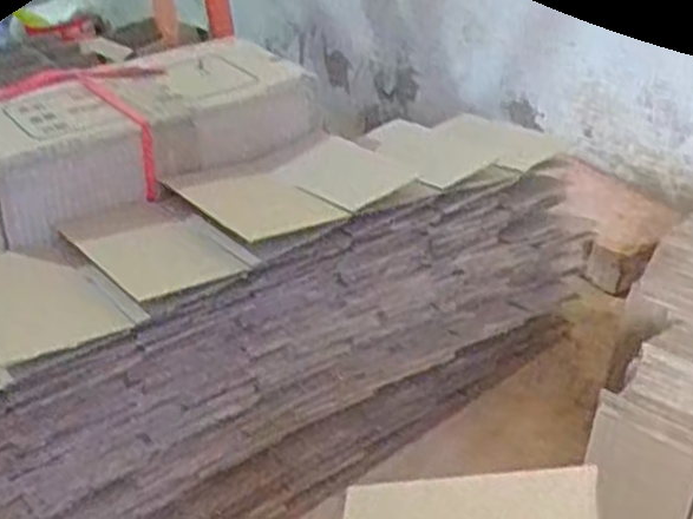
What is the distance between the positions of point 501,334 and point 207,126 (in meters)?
0.307

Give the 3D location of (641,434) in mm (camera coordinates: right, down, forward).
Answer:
(184, 110, 563)

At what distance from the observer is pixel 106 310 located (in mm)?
679

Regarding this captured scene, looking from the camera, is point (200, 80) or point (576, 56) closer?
point (200, 80)

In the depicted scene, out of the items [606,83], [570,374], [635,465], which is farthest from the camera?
[606,83]

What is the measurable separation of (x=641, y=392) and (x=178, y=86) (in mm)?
411

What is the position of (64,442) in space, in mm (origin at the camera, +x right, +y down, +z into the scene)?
(-170, 111, 526)

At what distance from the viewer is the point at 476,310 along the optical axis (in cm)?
73.4

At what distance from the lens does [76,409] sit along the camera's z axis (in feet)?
1.713

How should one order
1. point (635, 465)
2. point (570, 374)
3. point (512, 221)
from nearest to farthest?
1. point (635, 465)
2. point (512, 221)
3. point (570, 374)

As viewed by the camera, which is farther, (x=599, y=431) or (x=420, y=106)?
(x=420, y=106)

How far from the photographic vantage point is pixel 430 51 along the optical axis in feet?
3.835

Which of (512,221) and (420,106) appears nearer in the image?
(512,221)

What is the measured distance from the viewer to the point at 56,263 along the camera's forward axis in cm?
63.7

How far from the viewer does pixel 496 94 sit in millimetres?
1122

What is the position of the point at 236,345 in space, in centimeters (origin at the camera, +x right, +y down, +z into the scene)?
(-7.2, 5.7, 58.1)

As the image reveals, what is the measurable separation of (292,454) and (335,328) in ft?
0.336

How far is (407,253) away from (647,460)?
214 millimetres

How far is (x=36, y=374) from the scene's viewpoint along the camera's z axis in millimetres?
494

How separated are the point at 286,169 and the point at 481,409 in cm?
27.3

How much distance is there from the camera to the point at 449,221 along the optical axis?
667mm

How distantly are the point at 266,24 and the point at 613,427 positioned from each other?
950 millimetres

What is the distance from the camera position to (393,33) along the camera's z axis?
119.9cm
